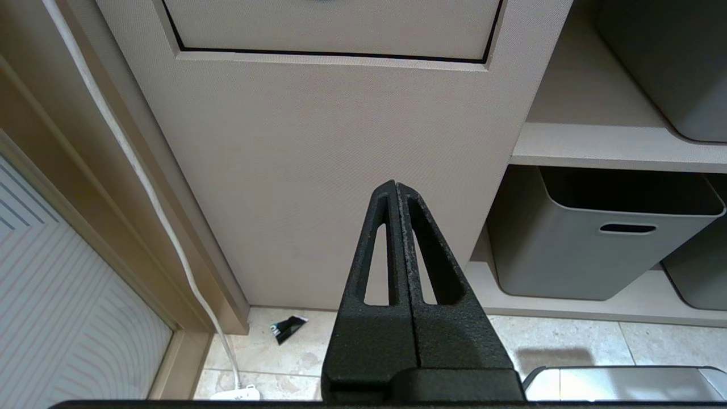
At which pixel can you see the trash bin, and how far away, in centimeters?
(579,250), 59.4 centimeters

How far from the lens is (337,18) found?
12.76 inches

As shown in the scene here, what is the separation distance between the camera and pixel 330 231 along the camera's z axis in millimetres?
545

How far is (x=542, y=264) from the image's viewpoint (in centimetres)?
63.7

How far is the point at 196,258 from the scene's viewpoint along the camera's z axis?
0.524 m

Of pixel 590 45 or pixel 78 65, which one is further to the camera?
pixel 590 45

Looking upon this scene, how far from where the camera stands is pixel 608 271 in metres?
0.641

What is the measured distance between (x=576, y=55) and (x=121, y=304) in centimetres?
76.5

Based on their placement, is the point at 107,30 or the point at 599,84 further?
the point at 599,84

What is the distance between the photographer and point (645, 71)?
1.671ft

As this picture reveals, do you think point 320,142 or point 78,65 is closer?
point 78,65

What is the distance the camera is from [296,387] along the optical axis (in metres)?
0.671

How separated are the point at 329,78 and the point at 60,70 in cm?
22.7

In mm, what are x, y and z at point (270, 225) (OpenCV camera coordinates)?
(-133, 24, 540)

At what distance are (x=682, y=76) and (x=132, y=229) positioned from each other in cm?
70.6

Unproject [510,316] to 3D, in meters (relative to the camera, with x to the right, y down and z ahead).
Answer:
(0.302, 0.219, 0.755)

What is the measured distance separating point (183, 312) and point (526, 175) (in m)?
0.605

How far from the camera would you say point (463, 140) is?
0.403m
